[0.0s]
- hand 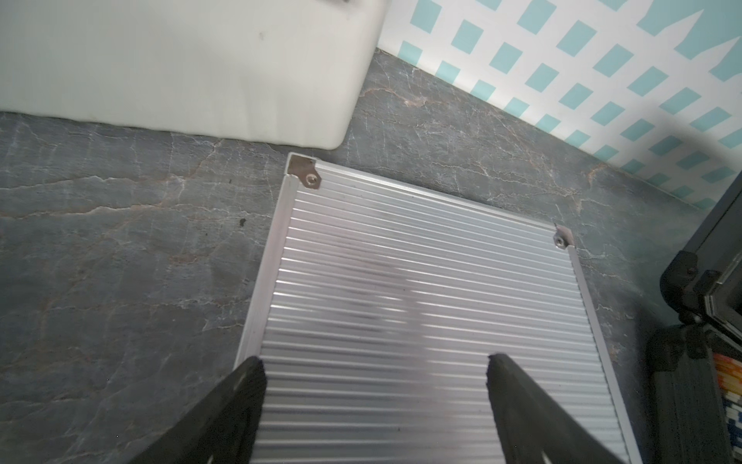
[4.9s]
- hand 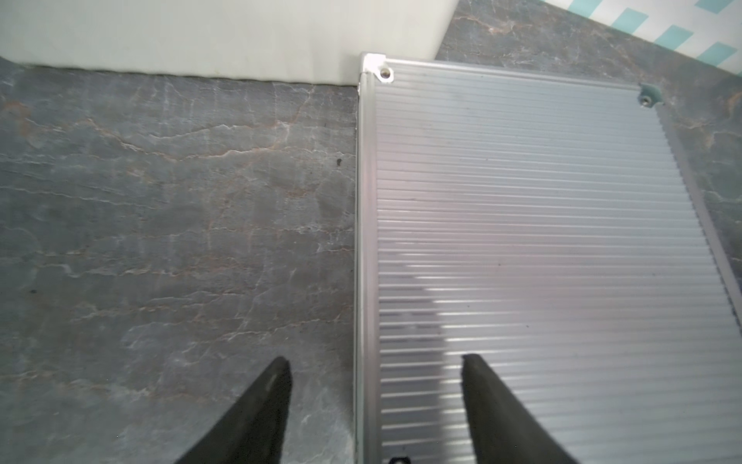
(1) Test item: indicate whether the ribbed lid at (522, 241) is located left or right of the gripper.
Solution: Right
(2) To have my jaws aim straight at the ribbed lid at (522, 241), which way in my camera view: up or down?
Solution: Up
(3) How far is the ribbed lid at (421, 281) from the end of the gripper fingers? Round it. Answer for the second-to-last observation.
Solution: Roughly 0.06 meters
